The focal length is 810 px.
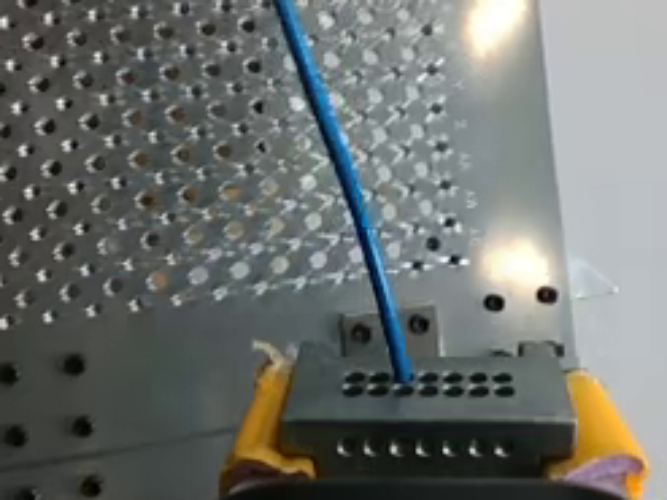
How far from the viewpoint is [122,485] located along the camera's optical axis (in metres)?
0.410

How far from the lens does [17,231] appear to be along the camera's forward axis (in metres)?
0.407

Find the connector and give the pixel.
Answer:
[430,401]

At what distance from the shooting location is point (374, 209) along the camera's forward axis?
0.419 m

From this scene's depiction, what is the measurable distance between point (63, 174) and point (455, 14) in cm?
21.1

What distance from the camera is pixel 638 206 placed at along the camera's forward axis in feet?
3.580

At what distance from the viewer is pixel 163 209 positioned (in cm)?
41.2

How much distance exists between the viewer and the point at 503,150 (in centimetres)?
42.4

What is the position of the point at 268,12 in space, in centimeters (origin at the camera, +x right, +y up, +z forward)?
(-3.2, 11.8, 41.5)

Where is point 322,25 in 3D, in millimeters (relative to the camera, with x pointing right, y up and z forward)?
(-5, 114, 419)

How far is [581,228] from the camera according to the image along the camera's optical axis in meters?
1.084

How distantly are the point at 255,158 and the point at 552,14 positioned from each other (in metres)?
0.795

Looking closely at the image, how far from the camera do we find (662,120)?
3.593 feet

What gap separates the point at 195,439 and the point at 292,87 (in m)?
0.182

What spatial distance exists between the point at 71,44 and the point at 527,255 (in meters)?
0.249
